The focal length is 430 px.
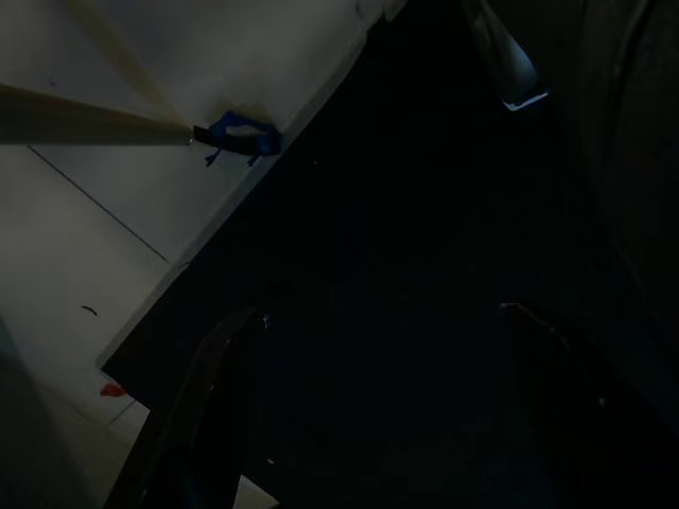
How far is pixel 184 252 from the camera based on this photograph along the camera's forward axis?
0.365 m

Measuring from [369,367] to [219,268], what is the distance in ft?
0.523

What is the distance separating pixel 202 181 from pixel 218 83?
0.074 meters

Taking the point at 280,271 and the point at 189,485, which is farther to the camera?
the point at 280,271

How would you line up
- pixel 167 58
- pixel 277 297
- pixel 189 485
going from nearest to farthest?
1. pixel 189 485
2. pixel 167 58
3. pixel 277 297

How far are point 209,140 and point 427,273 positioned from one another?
7.77 inches

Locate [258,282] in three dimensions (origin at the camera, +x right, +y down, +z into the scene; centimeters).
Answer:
(-7.3, 2.6, 37.1)

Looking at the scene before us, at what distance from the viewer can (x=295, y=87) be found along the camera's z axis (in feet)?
1.005

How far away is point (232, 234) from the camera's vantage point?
0.356 meters

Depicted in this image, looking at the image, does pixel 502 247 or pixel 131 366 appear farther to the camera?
pixel 131 366

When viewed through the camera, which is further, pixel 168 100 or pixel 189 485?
pixel 168 100

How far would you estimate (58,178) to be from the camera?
349mm

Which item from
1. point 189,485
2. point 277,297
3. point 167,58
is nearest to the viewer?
point 189,485

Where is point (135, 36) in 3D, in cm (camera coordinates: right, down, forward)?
(-14.9, -15.4, 30.6)

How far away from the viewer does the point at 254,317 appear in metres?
0.096

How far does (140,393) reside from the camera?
0.445 meters

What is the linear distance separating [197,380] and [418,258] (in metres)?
0.282

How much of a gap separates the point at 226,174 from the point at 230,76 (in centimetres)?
7.0

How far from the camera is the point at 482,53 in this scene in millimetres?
282

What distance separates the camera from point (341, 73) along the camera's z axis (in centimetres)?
29.9

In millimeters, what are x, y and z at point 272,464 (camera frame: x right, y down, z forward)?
(-77, 228, 462)

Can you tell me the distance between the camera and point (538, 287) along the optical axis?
13.44 inches

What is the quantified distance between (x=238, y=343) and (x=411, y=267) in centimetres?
27.1
